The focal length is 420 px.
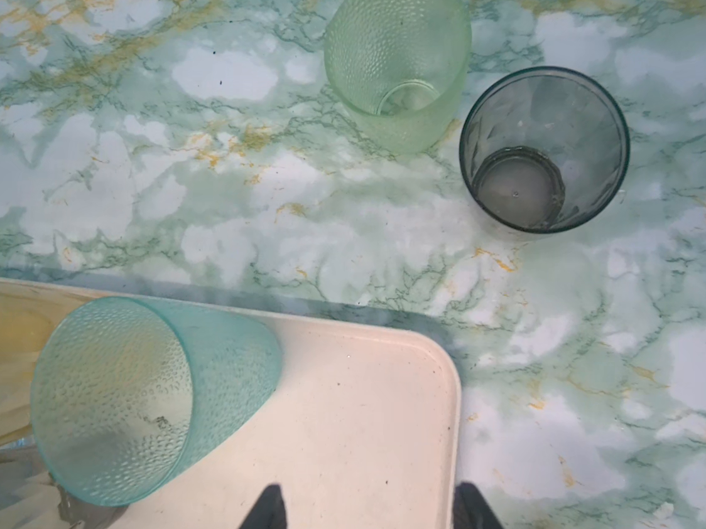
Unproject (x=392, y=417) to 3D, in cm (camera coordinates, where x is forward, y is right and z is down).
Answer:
(26.4, 2.5, 9.0)

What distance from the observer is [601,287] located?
0.254m

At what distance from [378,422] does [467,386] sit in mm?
59

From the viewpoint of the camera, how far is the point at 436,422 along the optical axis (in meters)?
0.259

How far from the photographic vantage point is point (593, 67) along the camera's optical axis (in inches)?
10.69

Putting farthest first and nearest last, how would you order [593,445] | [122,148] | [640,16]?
[122,148], [640,16], [593,445]

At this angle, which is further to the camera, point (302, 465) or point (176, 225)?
point (176, 225)

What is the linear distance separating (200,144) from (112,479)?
0.222 metres

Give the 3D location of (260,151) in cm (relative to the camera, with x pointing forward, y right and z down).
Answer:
(30.8, -6.7, -7.7)

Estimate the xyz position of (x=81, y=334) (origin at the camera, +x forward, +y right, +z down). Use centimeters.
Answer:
(18.2, -11.7, 2.8)

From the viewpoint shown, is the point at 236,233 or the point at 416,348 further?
the point at 236,233

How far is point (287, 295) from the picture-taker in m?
0.290

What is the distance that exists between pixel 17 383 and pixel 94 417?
49 mm

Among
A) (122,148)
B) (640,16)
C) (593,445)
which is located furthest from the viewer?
(122,148)

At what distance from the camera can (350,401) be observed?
270 millimetres

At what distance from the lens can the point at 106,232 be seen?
324 mm

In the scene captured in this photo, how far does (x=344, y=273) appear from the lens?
0.933 feet

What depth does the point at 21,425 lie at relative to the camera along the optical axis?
0.204 meters

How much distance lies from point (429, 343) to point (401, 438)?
0.059 m

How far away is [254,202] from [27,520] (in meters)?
0.211

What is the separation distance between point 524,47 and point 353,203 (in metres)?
0.148

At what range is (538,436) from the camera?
250mm

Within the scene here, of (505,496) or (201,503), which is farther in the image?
(201,503)
